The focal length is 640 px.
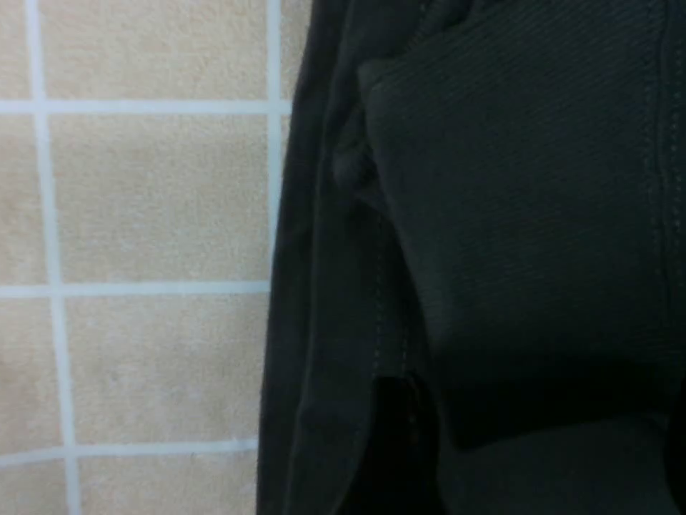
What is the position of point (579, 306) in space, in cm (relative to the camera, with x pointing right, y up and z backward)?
(4.4, -0.9, -12.5)

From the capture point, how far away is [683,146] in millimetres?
120

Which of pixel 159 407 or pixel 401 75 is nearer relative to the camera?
pixel 401 75

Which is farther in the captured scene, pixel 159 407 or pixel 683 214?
pixel 159 407

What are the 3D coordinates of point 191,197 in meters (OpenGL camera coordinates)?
(-0.033, 0.013, -0.137)

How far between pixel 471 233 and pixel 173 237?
0.063 metres

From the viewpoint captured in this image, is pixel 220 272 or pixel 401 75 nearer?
pixel 401 75

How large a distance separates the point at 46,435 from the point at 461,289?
3.87 inches

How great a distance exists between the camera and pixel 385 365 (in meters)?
0.140

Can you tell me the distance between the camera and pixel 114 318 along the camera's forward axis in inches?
5.52

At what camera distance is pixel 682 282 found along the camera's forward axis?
4.86 inches

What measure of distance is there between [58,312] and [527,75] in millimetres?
107

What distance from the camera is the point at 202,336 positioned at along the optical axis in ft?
0.472

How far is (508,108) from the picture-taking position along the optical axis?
11.9 centimetres

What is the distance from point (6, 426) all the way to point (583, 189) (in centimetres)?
13.1

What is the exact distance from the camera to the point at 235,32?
0.131m

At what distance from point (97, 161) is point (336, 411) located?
0.074 metres

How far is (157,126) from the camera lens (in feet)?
0.436

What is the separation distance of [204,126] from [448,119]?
0.165ft

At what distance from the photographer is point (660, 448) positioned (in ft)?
0.445

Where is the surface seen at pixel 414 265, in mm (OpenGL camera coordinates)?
(14, -1, -126)
